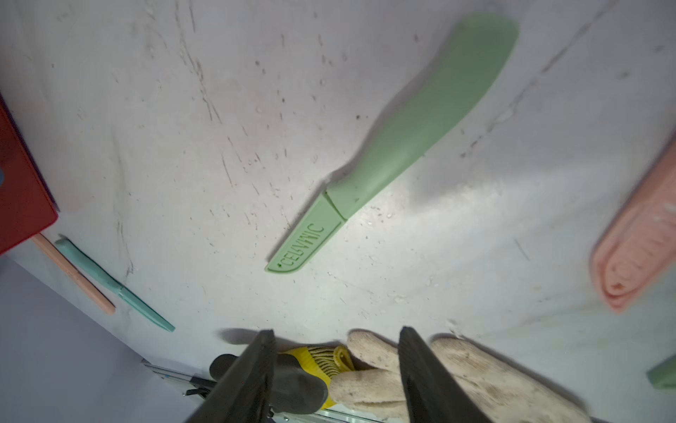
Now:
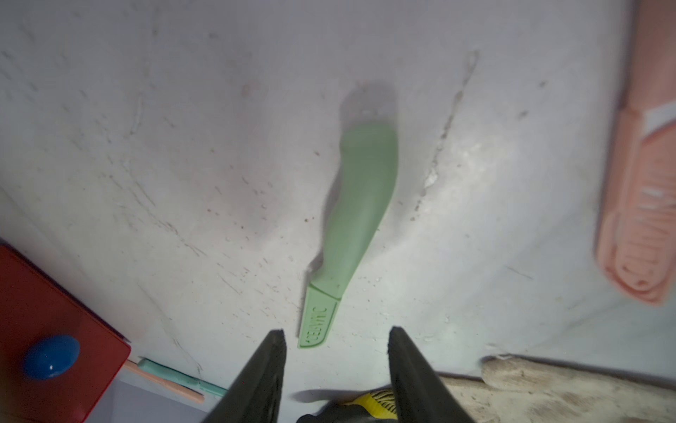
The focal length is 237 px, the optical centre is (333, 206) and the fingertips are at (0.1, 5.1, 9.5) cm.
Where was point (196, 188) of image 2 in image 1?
[258, 27]
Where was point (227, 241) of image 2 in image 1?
[255, 112]
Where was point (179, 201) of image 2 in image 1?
[229, 37]
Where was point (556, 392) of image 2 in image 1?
[483, 383]
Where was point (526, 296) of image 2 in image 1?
[512, 277]
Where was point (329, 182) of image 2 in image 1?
[407, 78]
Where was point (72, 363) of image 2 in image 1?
out of view
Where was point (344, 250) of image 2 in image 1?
[386, 160]
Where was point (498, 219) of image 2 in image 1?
[537, 183]
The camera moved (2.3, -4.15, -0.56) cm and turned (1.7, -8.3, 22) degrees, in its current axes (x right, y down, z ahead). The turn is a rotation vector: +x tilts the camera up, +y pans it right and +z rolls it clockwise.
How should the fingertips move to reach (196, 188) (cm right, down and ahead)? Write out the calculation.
In image 1: (258, 27)
Lens distortion: small
Corrected for the turn = (258, 27) rotated by (-1.7, 8.3, -22) degrees = (239, 78)
Shift in y = 78 - 188 = -110 px
Pixels from centre = 78 - 206 = -128 px
Depth = (focal length * move down - pixels from centre * move ahead) / shift = (237 * (-4.15) - (-128) * (-0.56)) / (-110) = (-983.55 - 71.68) / (-110) = -1055.23 / (-110) = 9.6 cm
Right of the camera = (x - centre x) * depth / focal length = (196 - 333) * 9.6 / 237 = -5.5 cm
Down from the camera = (y - centre y) * depth / focal length = (188 - 206) * 9.6 / 237 = -0.7 cm
Offset = (right, down, depth) - fingertips = (-5.5, -0.7, 9.6) - (0.1, 5.1, 9.5) = (-5.6, -5.8, 0.1) cm
Would closing now pinch that exact spot? no
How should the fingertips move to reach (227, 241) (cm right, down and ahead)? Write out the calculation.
In image 1: (255, 112)
Lens distortion: small, but non-square pixels can throw off triangulation
Depth ≈ 12.4 cm
Right of the camera = (x - centre x) * depth / focal length = (227 - 333) * 12.4 / 237 = -5.5 cm
Down from the camera = (y - centre y) * depth / focal length = (241 - 206) * 12.4 / 237 = 1.8 cm
Offset = (right, down, depth) - fingertips = (-5.5, 1.8, 12.4) - (0.1, 5.1, 9.5) = (-5.6, -3.3, 2.9) cm
Would closing now pinch that exact spot? no
